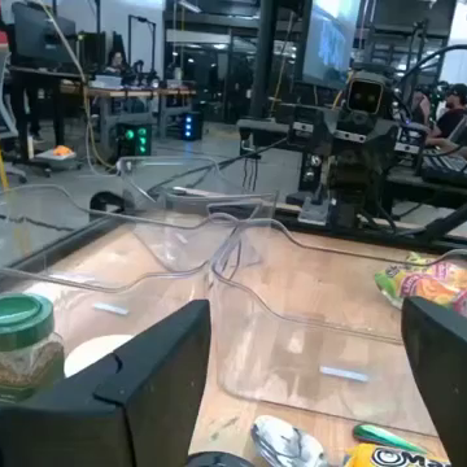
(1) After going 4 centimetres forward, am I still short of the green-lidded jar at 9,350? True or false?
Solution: true
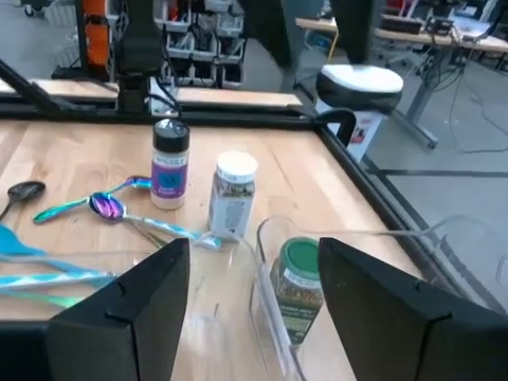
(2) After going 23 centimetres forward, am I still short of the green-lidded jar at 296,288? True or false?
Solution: false
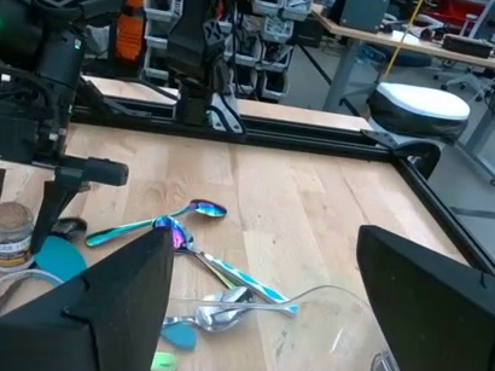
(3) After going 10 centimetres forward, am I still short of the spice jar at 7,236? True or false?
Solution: true
